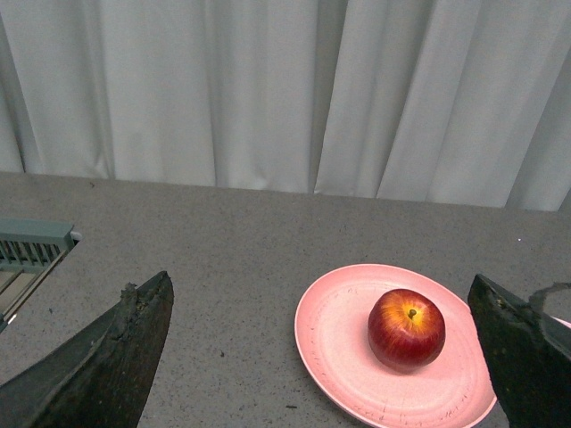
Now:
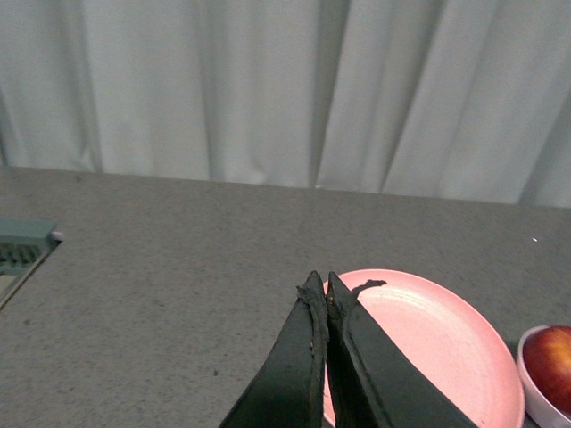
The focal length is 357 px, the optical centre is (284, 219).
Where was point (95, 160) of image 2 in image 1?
[109, 167]
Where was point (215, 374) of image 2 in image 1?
[222, 355]
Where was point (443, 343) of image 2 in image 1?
hidden
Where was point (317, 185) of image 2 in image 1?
[315, 191]
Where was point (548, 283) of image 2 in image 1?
[530, 279]
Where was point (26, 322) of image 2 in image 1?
[50, 310]
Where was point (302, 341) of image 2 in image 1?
on the gripper
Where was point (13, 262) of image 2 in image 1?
[33, 261]
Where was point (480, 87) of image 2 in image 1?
[465, 99]
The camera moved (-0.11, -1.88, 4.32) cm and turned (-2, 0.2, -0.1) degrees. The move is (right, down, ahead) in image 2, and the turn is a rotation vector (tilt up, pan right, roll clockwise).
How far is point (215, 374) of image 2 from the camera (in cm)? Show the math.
Match in image 1: (222, 355)
Lens distortion: small
With the camera's turn undone = (222, 355) rotated by (2, -0.2, 0.1) degrees = (221, 341)
Shift in y = 341 − 374 = -33 px
Pixels from centre = 341 − 219 = 122 px
Depth = (focal length × move down − pixels from centre × move ahead) / shift = (357 × (-1.88) − 122 × 4.32) / (-33) = (-671.16 − 527.04) / (-33) = -1198.2 / (-33) = 36.3 cm
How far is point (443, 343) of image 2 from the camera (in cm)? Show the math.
Match in image 1: hidden, so can't triangulate
Depth by eye ≈ 40.4 cm
